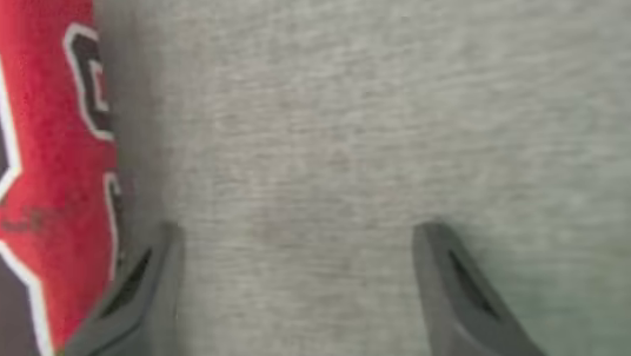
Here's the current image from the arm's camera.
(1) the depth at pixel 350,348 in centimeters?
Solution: 11 centimetres
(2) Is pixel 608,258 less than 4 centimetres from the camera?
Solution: no
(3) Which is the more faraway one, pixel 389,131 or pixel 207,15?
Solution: pixel 207,15
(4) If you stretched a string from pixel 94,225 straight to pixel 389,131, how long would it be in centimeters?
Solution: 6 centimetres
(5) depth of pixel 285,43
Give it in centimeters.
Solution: 12 centimetres
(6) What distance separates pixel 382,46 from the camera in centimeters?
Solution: 11 centimetres
